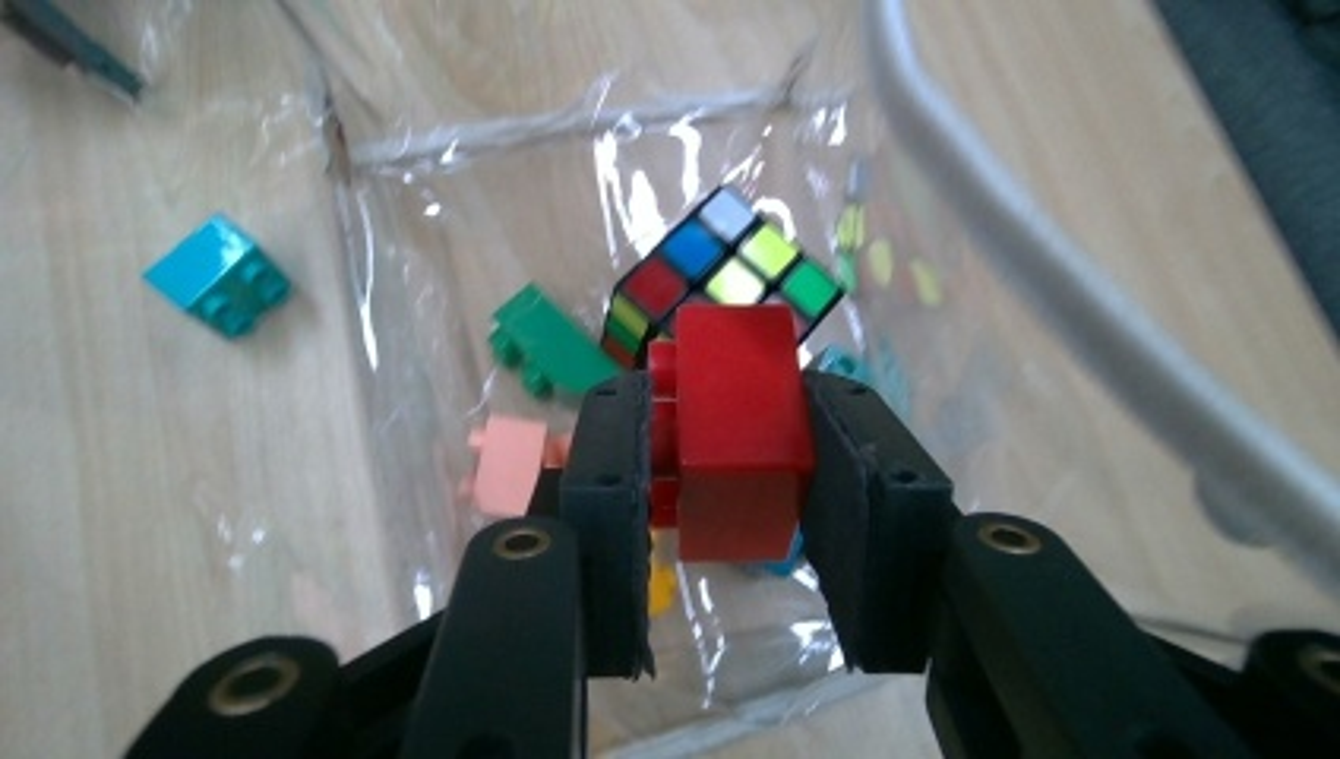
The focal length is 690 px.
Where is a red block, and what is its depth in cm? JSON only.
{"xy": [741, 415], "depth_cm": 9.7}
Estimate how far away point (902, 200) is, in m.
0.308
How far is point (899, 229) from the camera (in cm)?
30.3
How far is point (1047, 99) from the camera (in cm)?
33.6
